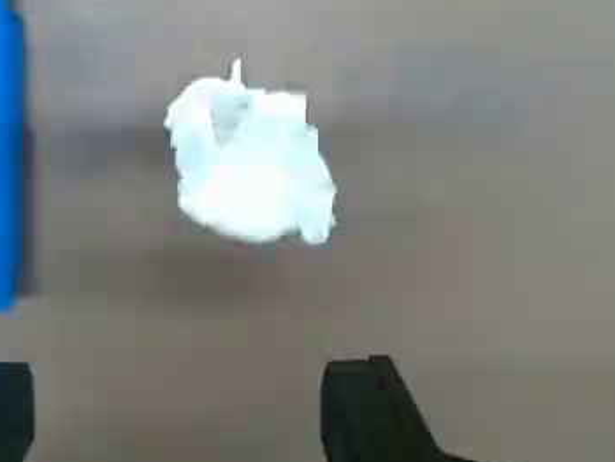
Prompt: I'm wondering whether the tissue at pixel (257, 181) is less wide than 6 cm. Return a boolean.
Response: False

